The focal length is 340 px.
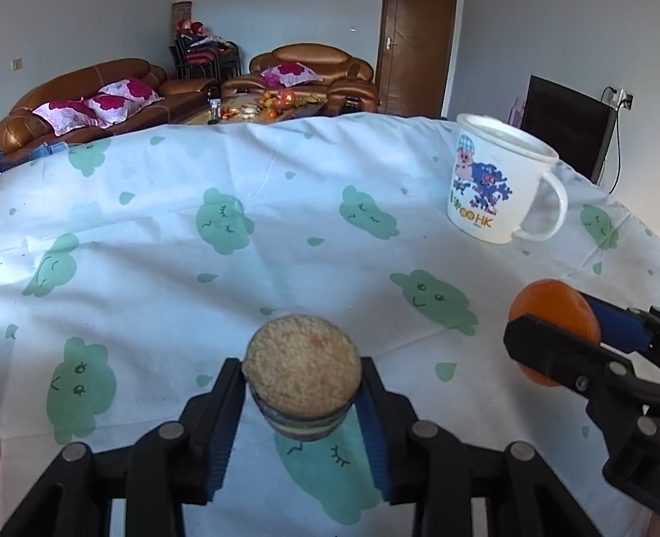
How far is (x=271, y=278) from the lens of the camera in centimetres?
21.1

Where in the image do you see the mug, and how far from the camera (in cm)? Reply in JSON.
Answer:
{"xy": [494, 187], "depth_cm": 24.5}

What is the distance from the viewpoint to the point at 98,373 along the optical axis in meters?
0.14

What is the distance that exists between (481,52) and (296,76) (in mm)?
1905

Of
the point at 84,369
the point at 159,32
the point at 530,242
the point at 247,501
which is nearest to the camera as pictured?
the point at 247,501

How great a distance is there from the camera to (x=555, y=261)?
268 millimetres

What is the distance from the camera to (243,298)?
19.4 centimetres

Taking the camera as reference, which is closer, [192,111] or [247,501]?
[247,501]

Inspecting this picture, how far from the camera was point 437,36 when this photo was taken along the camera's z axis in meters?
3.19

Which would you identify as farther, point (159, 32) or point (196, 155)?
point (159, 32)

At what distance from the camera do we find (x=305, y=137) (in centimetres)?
29.0

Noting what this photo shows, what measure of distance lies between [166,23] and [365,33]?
7.969 feet

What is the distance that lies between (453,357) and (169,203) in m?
0.24

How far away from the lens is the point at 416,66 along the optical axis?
11.383 ft

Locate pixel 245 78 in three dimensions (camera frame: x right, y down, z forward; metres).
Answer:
(-0.800, -1.907, 2.872)

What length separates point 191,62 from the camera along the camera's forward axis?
303.3cm

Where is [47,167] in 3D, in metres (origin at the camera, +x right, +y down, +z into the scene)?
(-0.249, -0.096, 0.209)

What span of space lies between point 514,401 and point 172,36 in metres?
4.64
